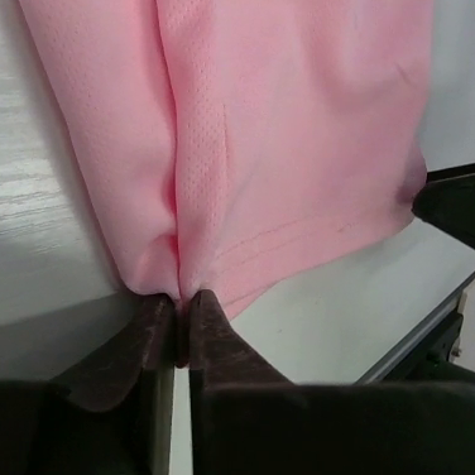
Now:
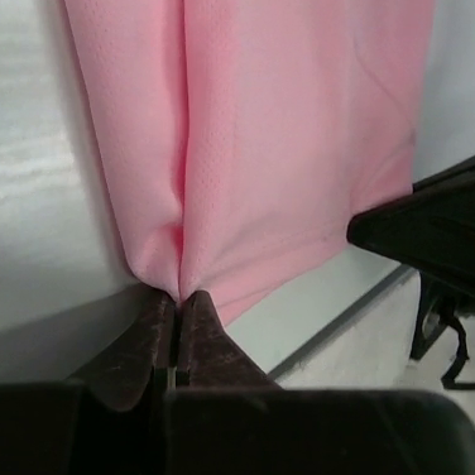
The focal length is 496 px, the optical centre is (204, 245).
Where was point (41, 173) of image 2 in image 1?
moved
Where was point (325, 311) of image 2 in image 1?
out of view
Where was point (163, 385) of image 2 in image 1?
on the gripper
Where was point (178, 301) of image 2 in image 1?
on the gripper
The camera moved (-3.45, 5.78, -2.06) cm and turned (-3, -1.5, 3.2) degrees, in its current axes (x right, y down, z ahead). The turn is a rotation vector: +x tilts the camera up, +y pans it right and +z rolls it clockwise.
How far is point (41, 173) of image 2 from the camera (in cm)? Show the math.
Match in image 1: it moved, so can't triangulate
Depth by eye: about 11.0 cm
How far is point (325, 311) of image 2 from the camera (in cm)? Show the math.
Match in image 1: out of view, so can't triangulate
Depth by eye: about 24.3 cm
